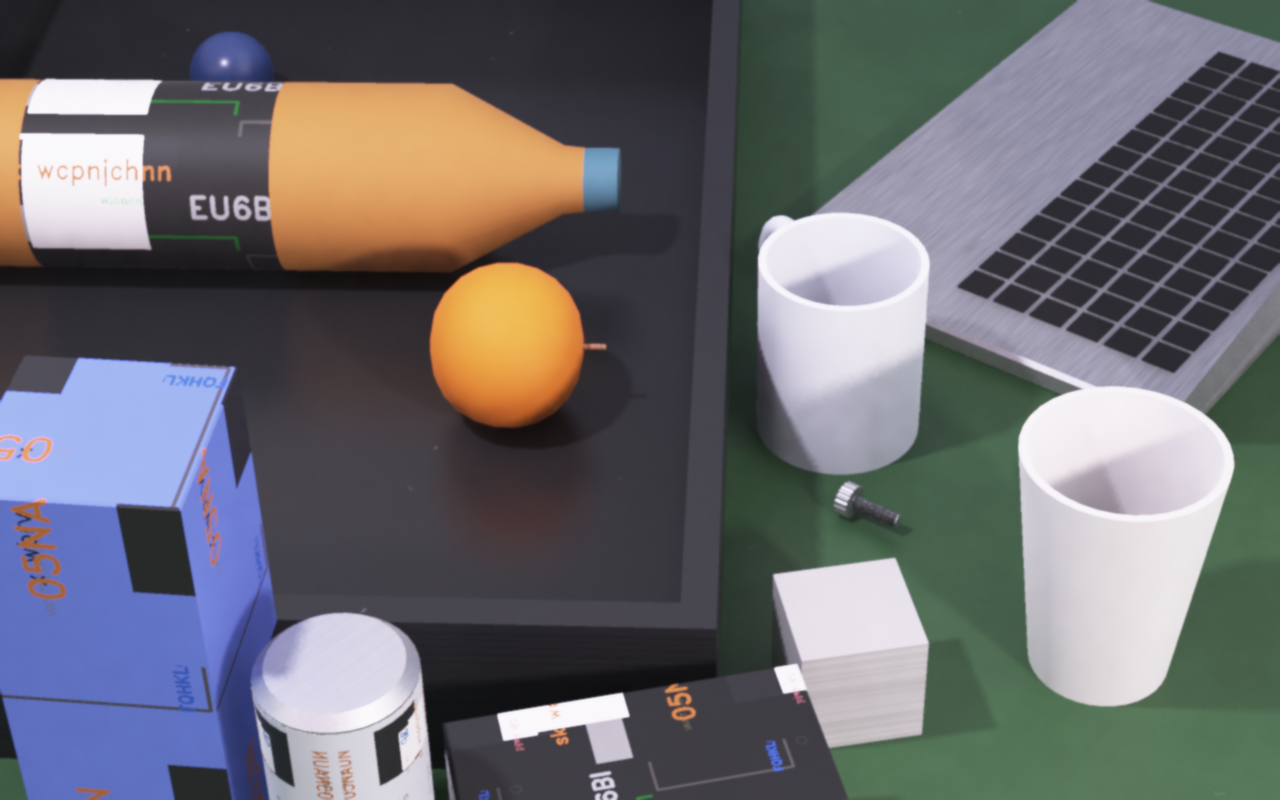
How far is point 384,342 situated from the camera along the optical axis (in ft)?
3.65

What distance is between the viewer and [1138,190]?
3.880 ft

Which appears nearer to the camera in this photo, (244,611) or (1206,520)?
(244,611)

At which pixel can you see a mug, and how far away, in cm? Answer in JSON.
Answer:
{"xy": [839, 356], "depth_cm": 99.9}

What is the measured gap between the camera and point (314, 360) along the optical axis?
1.10 metres

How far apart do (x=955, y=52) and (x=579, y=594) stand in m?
0.47

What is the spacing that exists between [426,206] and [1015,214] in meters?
0.29

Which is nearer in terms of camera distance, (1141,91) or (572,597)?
(572,597)

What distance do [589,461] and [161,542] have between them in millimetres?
337

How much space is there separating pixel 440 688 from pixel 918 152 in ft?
1.50

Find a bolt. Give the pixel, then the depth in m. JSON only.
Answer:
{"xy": [855, 503], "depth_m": 1.010}

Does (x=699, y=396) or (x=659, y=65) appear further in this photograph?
(x=659, y=65)

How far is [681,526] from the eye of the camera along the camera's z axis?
3.310 feet

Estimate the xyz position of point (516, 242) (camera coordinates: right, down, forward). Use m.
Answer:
(-0.060, -0.076, 1.175)

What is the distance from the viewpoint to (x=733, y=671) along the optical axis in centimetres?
94.6

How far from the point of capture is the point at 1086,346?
42.77 inches

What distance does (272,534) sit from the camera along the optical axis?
3.313ft

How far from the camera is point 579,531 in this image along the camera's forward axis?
3.306 feet

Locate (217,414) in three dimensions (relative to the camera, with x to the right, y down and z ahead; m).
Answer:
(-0.131, 0.005, 0.756)
